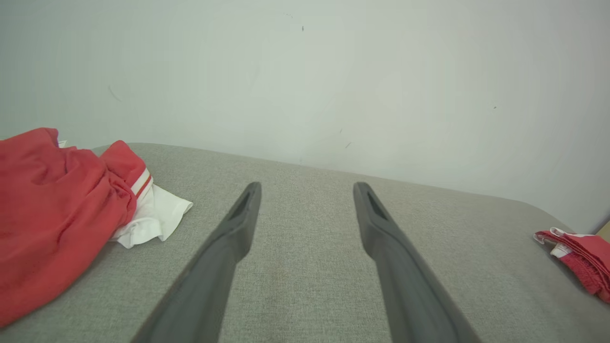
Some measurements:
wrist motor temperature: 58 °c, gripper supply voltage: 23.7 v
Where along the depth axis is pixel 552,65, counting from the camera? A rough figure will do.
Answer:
approx. 589 millimeters
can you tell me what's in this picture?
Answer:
two gripper fingers reach over a grey surface with crumpled red and white fabric on the left, more red fabric at the right edge, and a pale wall behind.
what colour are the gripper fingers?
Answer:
dark grey
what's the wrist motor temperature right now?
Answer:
the wrist motor is at 58 °c.
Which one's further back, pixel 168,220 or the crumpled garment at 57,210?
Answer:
pixel 168,220
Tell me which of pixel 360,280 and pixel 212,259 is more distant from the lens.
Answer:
pixel 360,280
